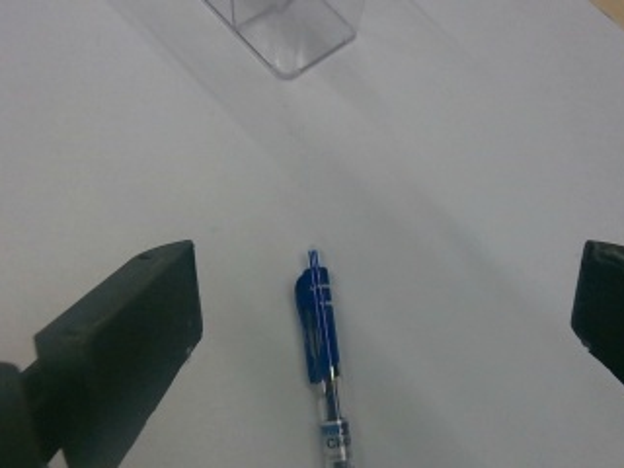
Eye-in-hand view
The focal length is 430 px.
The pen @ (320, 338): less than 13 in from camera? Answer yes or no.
Yes
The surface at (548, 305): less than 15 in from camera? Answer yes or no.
Yes
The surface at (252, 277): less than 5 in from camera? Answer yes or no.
No
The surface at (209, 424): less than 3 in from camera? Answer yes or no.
No
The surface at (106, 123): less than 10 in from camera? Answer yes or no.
Yes
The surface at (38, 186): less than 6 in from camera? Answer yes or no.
No
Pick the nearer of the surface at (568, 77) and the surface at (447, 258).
The surface at (447, 258) is nearer.
